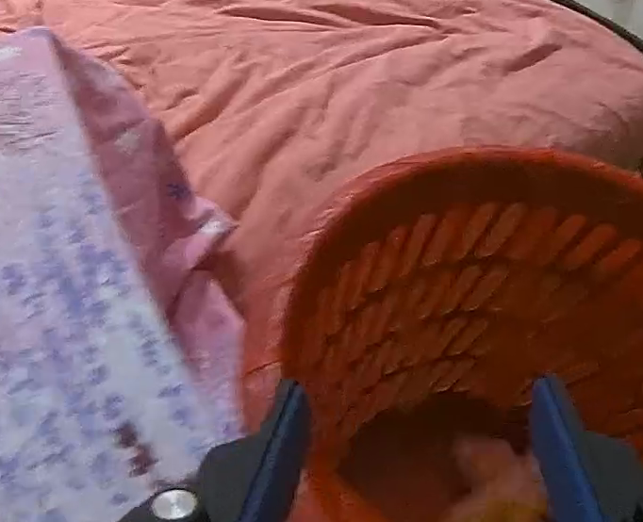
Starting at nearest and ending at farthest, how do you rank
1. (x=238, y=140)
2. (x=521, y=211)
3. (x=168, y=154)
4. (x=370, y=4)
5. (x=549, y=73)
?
(x=521, y=211), (x=168, y=154), (x=238, y=140), (x=549, y=73), (x=370, y=4)

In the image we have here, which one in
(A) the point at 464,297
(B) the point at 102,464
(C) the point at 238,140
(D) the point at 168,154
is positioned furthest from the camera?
(C) the point at 238,140

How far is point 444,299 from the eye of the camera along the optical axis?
0.349m

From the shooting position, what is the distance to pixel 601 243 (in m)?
0.304

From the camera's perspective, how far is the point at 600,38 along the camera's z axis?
38.29 inches

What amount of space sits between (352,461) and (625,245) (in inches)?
8.97

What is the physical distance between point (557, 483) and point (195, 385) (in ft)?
0.430

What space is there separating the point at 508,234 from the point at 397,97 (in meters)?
0.482

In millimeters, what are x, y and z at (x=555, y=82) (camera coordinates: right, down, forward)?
(360, -284, 827)

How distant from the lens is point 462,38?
0.903 metres

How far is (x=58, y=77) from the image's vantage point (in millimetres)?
316

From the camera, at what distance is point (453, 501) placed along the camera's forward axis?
357mm

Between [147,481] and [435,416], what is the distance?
285mm

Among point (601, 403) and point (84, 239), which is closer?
point (84, 239)

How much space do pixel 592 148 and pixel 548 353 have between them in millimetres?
537

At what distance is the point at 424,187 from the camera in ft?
0.947

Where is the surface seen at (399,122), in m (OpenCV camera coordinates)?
(0.095, -0.175, 0.711)

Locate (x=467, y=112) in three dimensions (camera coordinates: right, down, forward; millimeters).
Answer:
(190, -199, 737)

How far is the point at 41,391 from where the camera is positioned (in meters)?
0.180

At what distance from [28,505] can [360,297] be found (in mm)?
199

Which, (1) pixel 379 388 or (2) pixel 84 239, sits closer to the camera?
(2) pixel 84 239

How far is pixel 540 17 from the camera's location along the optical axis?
0.996 meters
